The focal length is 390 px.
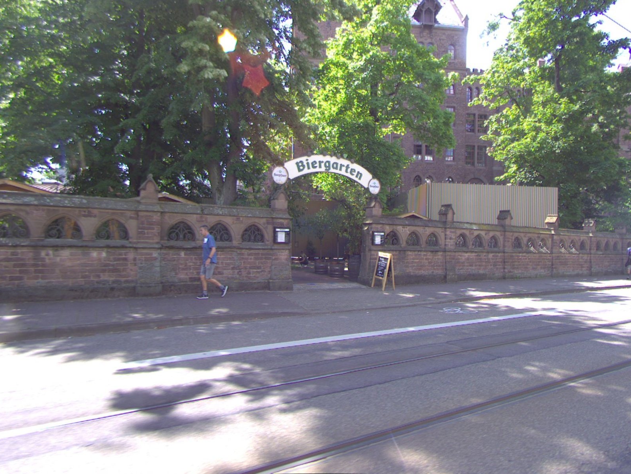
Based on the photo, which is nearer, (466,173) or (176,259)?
(176,259)

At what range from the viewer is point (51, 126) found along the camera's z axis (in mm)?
12379

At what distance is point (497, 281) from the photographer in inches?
581

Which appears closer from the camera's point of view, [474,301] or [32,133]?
[474,301]

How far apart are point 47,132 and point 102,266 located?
18.2 feet

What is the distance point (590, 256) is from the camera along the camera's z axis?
66.1 feet

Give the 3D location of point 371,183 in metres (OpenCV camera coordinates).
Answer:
(1.93, -1.75, 13.27)

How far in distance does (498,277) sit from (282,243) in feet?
31.8

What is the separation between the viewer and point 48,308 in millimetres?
7732

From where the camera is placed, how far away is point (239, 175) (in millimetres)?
13733

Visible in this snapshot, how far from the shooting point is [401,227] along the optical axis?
1379 centimetres

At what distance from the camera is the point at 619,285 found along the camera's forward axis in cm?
1541

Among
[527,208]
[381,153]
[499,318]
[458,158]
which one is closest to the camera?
[499,318]

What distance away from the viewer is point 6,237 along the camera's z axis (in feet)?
27.3

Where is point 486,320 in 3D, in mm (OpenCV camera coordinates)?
(3427, 1598, 7691)

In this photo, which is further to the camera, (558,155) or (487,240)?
(558,155)

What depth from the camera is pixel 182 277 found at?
32.9ft

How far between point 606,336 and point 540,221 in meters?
16.6

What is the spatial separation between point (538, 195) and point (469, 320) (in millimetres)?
16494

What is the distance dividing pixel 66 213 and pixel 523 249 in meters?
17.1

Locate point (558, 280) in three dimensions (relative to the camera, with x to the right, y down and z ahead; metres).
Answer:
(9.92, 1.71, 15.68)

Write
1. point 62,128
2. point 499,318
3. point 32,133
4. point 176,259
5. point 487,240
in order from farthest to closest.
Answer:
1. point 487,240
2. point 62,128
3. point 32,133
4. point 176,259
5. point 499,318

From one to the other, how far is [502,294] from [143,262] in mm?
10608
